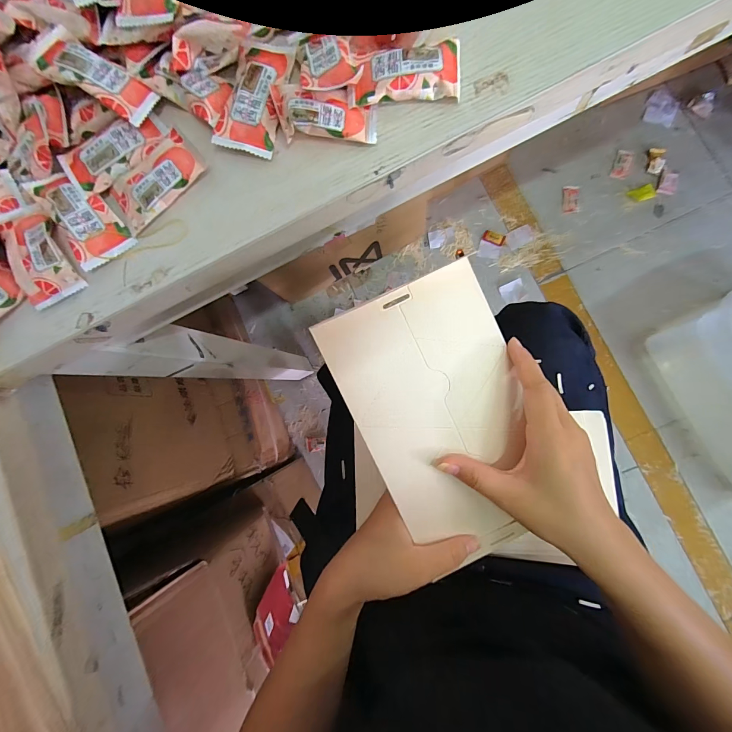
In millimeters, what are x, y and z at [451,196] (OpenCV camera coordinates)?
(236, -467, 935)

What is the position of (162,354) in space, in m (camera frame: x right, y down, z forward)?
(-0.221, -0.013, 0.369)

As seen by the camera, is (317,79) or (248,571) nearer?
(317,79)

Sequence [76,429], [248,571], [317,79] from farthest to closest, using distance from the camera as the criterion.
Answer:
1. [248,571]
2. [76,429]
3. [317,79]

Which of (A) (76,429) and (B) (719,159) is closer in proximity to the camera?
(A) (76,429)

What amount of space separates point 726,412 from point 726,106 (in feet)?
2.56

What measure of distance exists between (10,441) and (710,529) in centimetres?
124.7

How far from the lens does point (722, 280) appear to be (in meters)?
0.79

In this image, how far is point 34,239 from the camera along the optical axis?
0.781 feet

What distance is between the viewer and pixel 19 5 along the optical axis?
8.89 inches

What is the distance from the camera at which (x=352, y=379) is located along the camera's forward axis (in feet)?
0.77

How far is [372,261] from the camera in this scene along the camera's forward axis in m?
0.95

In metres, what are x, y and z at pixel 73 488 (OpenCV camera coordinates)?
(-0.256, 0.107, 0.297)

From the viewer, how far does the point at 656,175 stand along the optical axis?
87.0cm

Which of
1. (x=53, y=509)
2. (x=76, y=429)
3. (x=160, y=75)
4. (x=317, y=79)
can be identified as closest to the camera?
(x=317, y=79)

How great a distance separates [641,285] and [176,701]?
1.18 m

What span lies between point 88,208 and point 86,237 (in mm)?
21

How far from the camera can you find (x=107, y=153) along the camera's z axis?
0.769ft

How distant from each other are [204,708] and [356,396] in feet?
1.50

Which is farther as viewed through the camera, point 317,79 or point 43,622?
point 43,622

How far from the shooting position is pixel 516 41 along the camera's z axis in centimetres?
22.0

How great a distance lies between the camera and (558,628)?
312mm

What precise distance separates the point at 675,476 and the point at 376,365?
97.1 cm
